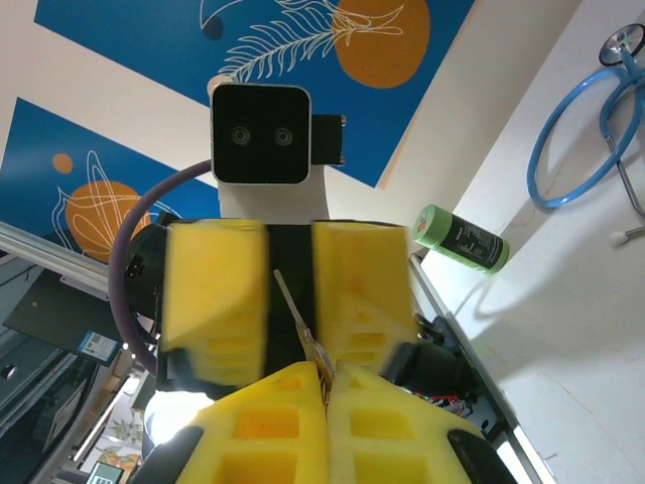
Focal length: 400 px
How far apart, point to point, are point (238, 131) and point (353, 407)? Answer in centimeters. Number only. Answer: 12.9
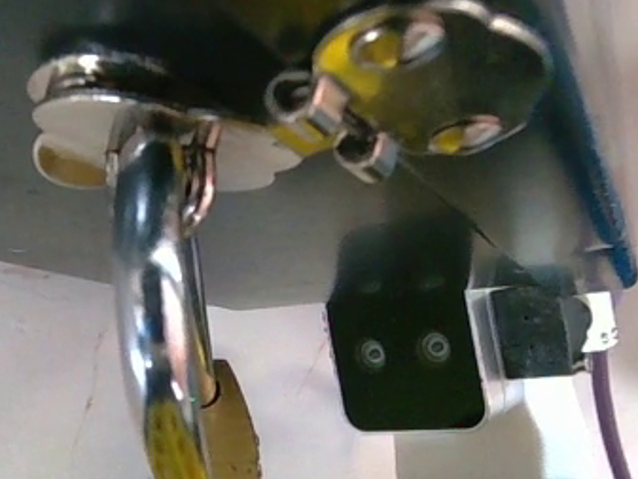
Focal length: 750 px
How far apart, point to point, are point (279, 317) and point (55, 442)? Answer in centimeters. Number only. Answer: 11.4
